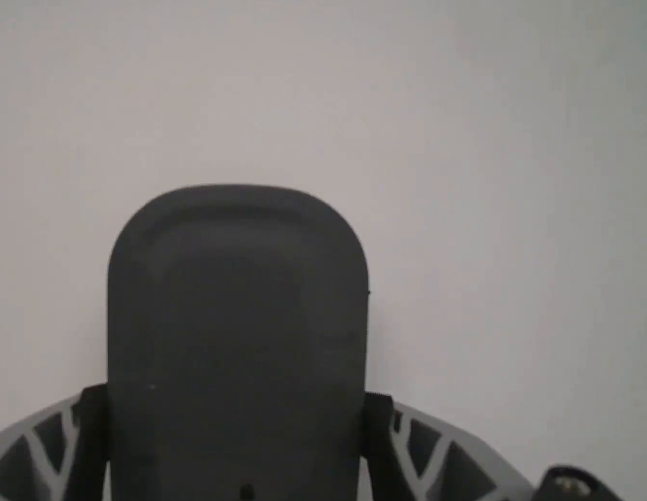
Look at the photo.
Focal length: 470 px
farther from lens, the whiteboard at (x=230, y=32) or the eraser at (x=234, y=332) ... The whiteboard.
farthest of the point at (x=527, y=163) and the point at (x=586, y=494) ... The point at (x=527, y=163).
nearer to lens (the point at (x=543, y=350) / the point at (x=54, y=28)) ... The point at (x=54, y=28).
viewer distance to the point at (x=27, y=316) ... 13 centimeters.
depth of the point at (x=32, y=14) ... 14 centimeters.
